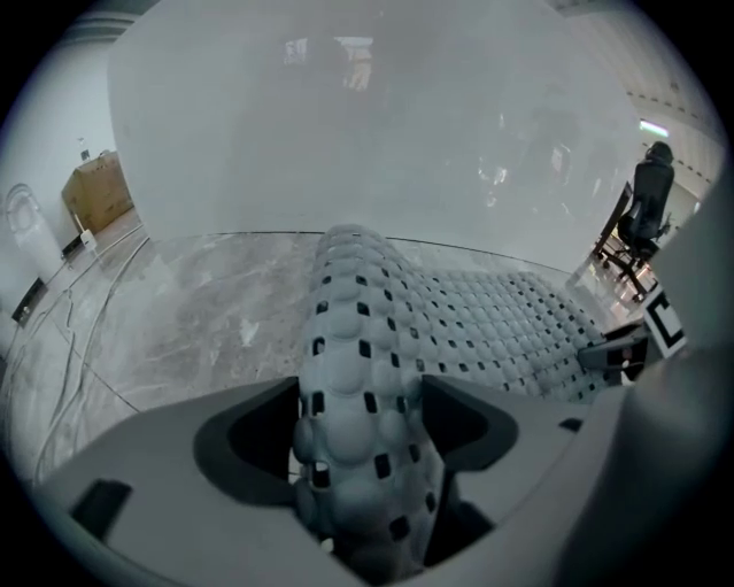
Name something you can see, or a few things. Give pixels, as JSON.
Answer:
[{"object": "white bathtub wall", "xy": [378, 125]}]

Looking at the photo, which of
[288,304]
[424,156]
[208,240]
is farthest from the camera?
[208,240]

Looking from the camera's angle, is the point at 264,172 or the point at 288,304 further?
the point at 264,172

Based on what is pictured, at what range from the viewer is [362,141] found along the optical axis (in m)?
0.21

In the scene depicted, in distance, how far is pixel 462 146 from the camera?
0.666 feet

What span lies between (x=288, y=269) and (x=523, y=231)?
465 mm

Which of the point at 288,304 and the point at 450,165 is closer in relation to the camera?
the point at 288,304

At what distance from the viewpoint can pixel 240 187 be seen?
232 mm

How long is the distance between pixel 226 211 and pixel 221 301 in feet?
0.67

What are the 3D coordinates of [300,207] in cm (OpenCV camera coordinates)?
(-11.3, -14.7, 26.7)

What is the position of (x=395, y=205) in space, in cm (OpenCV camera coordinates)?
(4.9, -15.0, 27.2)

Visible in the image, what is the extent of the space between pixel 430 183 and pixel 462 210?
81 millimetres

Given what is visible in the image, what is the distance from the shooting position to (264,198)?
250 millimetres

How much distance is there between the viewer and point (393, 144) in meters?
0.21

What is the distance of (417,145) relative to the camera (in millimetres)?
208

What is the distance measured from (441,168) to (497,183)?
0.12 meters

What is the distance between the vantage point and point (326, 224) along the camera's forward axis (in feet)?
0.95

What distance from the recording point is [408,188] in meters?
0.25
